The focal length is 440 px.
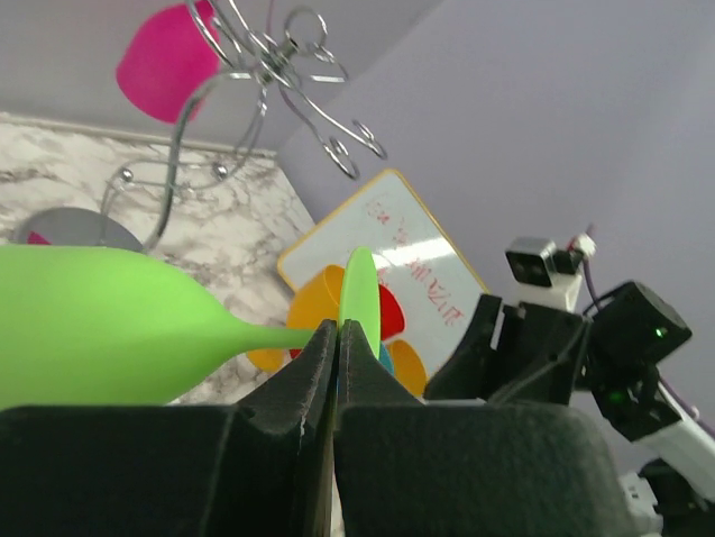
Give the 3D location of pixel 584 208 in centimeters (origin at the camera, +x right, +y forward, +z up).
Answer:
(41.6, 79.8, 11.0)

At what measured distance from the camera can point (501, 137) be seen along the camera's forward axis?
0.840m

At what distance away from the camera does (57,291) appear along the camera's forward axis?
0.440 ft

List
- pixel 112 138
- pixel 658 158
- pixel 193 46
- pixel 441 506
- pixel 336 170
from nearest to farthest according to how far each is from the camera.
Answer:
1. pixel 441 506
2. pixel 193 46
3. pixel 112 138
4. pixel 658 158
5. pixel 336 170

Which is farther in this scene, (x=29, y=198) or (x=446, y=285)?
(x=446, y=285)

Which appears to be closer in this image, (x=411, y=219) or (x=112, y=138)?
(x=112, y=138)

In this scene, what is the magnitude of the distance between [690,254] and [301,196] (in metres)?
0.782

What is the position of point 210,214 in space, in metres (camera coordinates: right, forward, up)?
(-0.239, 0.718, 0.088)

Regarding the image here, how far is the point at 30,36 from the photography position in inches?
18.14

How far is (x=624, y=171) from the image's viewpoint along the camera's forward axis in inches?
29.98

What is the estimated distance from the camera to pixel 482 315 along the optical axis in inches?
16.19

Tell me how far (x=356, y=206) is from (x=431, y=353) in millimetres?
301

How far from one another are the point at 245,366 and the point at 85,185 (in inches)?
12.09

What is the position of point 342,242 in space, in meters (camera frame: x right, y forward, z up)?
(-0.025, 0.766, 0.046)

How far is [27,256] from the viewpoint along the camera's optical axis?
5.51 inches

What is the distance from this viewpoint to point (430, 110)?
88.8 centimetres

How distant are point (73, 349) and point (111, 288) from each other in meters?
0.022

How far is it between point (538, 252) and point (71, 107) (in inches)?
23.67

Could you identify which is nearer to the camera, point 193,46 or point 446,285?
point 193,46

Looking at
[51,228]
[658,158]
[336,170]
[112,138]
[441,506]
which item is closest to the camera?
[441,506]

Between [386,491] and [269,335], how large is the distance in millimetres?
140

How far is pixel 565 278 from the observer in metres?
0.393

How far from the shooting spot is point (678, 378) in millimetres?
779
